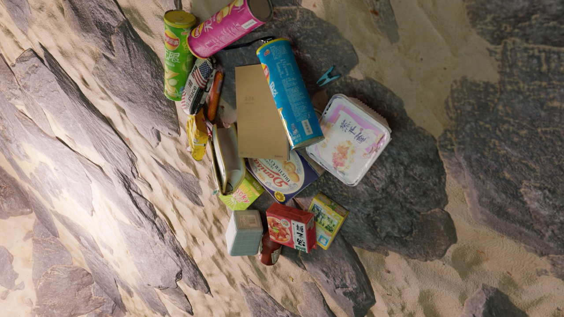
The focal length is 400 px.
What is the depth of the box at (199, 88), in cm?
98.7
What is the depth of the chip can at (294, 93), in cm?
79.7
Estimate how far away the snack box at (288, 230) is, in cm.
101.8
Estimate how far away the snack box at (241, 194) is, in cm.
114.9
